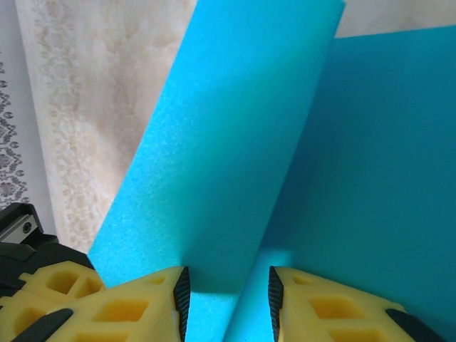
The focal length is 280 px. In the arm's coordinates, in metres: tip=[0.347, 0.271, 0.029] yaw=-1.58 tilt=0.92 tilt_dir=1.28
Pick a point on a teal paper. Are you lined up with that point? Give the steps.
Teal paper: pixel (194, 203)
Spot straight below the gripper: (230, 279)
Gap right in the picture ≈ -0.006 m
Gap up in the picture ≈ 0.028 m
Picture right, in the arm's axes = (cos(yaw), sin(yaw)) = (cos(-1.58), sin(-1.58)) = (-0.009, -1.000)
Picture up, in the arm's axes = (-sin(yaw), cos(yaw)) = (1.000, -0.009)
Move = gap right · picture right + gap up · picture up = -0.006 · (-0.009, -1.000) + 0.028 · (1.000, -0.009) = (0.028, 0.006) m
New position = tip + move = (0.347, 0.271) + (0.028, 0.006) = (0.375, 0.277) m
Length of the move = √(0.028² + 0.006²) = 0.029 m
Lined up (within 0.02 m)? 0.029 ≥ 0.02, so no
